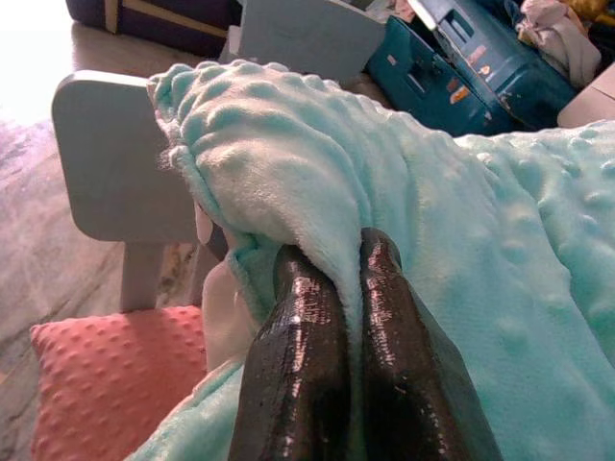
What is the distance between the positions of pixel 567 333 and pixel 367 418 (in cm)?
8.7

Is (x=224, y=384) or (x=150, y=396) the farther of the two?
(x=150, y=396)

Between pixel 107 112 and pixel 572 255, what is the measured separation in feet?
1.33

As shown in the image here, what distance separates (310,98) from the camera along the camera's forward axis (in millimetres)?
138

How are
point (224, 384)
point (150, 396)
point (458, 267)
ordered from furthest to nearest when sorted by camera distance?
1. point (150, 396)
2. point (458, 267)
3. point (224, 384)

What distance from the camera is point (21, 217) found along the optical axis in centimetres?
97.8

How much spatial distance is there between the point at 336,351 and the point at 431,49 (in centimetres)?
112.7

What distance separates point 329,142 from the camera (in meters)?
0.11

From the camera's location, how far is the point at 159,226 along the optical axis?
491 millimetres

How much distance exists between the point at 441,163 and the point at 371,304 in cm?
10.4

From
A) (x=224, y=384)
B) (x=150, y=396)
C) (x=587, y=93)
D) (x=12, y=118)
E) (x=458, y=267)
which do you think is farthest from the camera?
(x=12, y=118)

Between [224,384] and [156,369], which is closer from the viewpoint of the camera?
[224,384]

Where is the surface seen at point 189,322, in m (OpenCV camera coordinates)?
(-0.164, 0.127, 0.536)

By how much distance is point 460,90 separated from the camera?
918mm

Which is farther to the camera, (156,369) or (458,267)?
(156,369)

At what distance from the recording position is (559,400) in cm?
9.9

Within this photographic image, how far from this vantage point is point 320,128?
124 millimetres

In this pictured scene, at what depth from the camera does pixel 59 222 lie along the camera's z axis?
39.70 inches

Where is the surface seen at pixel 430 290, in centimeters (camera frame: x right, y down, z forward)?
(3.4, 1.7, 10.8)

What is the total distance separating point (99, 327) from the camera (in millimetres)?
500

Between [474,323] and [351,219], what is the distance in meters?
0.05

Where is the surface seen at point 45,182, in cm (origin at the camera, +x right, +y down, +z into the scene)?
(-73.1, -13.2, 107.3)

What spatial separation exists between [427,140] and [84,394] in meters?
0.46
